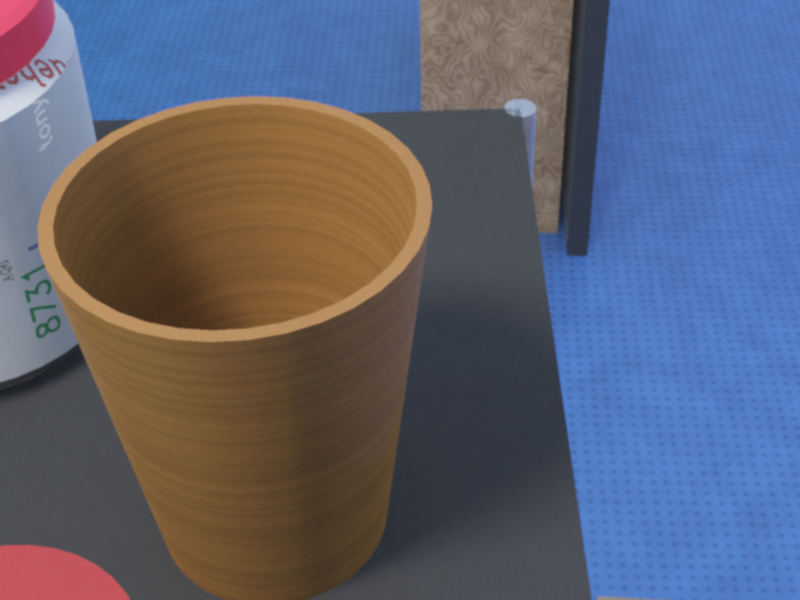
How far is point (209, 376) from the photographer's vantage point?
10.08 inches

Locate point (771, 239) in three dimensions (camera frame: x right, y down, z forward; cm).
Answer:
(67.4, -11.0, 251.2)

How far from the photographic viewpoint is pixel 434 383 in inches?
14.70

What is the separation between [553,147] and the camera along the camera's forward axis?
2407 millimetres

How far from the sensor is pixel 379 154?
29.6 cm

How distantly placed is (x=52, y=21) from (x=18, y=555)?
222 millimetres

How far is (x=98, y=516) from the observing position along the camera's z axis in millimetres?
342

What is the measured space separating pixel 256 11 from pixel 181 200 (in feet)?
9.587

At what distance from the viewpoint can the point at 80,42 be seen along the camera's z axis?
307.0 centimetres

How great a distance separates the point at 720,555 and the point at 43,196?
178.0 centimetres

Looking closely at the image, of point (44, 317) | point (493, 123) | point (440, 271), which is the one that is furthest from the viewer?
point (493, 123)

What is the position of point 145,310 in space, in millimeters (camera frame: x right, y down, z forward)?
(-58, 2, 318)

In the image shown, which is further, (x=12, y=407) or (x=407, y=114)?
(x=407, y=114)

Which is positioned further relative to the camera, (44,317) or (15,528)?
(44,317)

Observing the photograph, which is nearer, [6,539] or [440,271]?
[6,539]

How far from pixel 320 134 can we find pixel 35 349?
11.1cm

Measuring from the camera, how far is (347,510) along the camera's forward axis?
0.996 ft

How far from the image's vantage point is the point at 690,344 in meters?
2.315

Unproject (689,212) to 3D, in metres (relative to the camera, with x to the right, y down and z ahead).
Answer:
(0.538, -0.163, 2.576)

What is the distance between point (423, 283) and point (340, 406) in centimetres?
13.4

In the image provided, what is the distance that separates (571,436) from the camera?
2.168 meters

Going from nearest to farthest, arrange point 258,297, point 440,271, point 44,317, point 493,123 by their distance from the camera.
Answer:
point 258,297 < point 44,317 < point 440,271 < point 493,123

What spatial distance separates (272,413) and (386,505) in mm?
70
